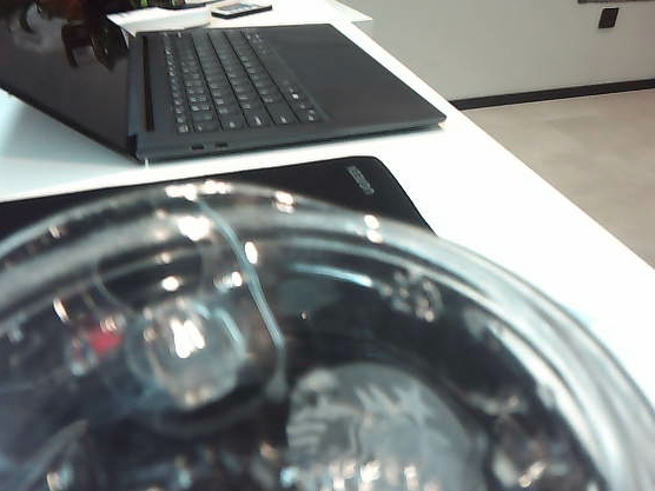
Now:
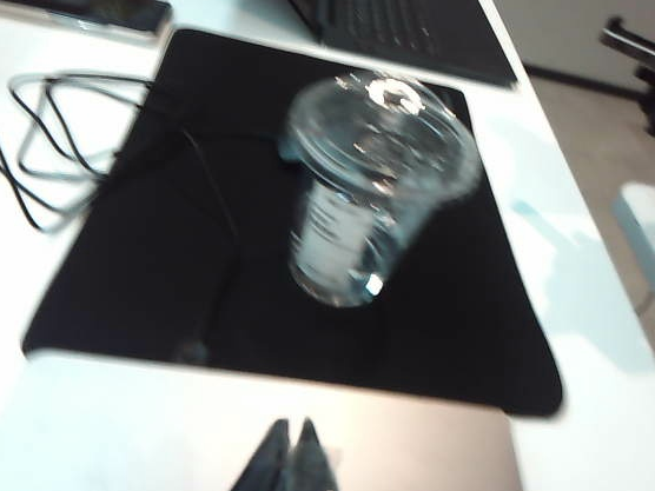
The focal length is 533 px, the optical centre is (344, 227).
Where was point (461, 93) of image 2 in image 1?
[372, 158]
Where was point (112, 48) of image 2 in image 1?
out of view
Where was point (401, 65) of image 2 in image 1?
[273, 151]
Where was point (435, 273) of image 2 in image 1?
out of view
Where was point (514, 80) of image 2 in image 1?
[441, 118]
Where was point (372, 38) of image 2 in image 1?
[217, 127]
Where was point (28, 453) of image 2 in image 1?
out of view
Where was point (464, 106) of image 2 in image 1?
[385, 173]
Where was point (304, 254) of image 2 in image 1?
out of view
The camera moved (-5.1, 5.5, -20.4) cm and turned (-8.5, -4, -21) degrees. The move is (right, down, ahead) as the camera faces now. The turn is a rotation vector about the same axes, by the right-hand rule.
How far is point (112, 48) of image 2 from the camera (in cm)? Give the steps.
In image 1: out of view, so can't triangulate
Depth by eye ≈ 44.1 cm
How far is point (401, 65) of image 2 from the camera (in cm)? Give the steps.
In image 1: (273, 151)
Lens distortion: small
Corrected for the turn = (273, 151) rotated by (8.5, 4, 21) degrees = (355, 56)
Shift in x = 355 - 401 = -46 px
Pixels from centre = 355 - 344 = 11 px
Depth = (focal length · move right - pixels from centre · move ahead) / shift = (533 · (-5.1) - 11 · (-20.4)) / (-46) = (-2718.3 - (-224.4)) / (-46) = -2493.9 / (-46) = 54.2 cm
